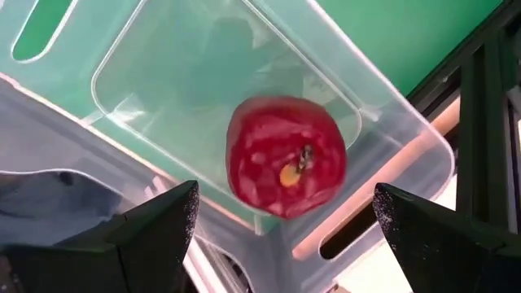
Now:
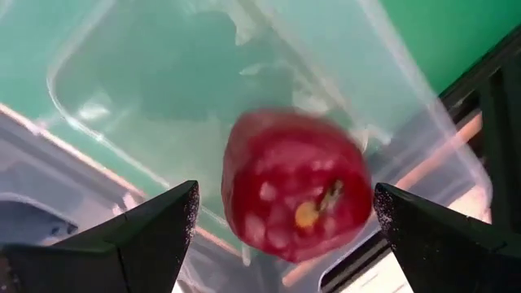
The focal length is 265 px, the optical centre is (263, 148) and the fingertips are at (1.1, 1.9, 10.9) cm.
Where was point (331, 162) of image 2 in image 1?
[307, 130]
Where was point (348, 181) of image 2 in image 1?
[320, 147]
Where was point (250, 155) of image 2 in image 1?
[241, 129]
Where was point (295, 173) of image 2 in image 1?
[278, 141]
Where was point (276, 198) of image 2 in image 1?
[264, 163]
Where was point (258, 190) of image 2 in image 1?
[250, 157]
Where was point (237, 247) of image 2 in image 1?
[250, 221]
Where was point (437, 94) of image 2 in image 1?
[424, 75]
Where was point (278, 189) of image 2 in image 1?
[266, 155]
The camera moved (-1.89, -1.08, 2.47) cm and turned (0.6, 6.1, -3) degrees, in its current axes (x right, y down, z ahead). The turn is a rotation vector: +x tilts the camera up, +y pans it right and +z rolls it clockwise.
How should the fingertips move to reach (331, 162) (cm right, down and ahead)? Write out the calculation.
In image 1: (307, 130)
Lens distortion: small
Corrected for the turn = (307, 130) rotated by (-0.6, -6.1, 3) degrees = (279, 135)
Disparity in x = 279 - 331 = -52 px
Pixels from centre = 279 - 263 = 16 px
Depth = (focal length · move right - pixels from centre · move ahead) / disparity = (265 · (-1.89) - 16 · 2.47) / (-52) = (-500.85 - 39.52) / (-52) = -540.37 / (-52) = 10.4 cm
Right of the camera = (x - centre x) · depth / focal length = (331 - 263) · 10.4 / 265 = 2.7 cm
Down from the camera = (y - centre y) · depth / focal length = (162 - 148) · 10.4 / 265 = 0.5 cm
From the fingertips = (right, down, depth) - fingertips = (2.7, 0.5, 10.4) - (1.1, 1.9, 10.9) = (1.6, -1.4, -0.5) cm
If I closed now, would that point be between the fingertips? maybe
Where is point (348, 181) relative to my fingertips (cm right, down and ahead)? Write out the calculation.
In image 1: (320, 147)
Lens distortion: small
Corrected for the turn = (320, 147) rotated by (-0.6, -6.1, 3) degrees = (291, 152)
Disparity in x = 291 - 348 = -57 px
Pixels from centre = 291 - 263 = 28 px
Depth = (focal length · move right - pixels from centre · move ahead) / disparity = (265 · (-1.89) - 28 · 2.47) / (-57) = (-500.85 - 69.16) / (-57) = -570.01 / (-57) = 10.0 cm
Right of the camera = (x - centre x) · depth / focal length = (348 - 263) · 10.0 / 265 = 3.2 cm
Down from the camera = (y - centre y) · depth / focal length = (181 - 148) · 10.0 / 265 = 1.2 cm
From the fingertips = (right, down, depth) - fingertips = (3.2, 1.2, 10.0) - (1.1, 1.9, 10.9) = (2.1, -0.7, -0.9) cm
If I closed now, would that point be between the fingertips? maybe
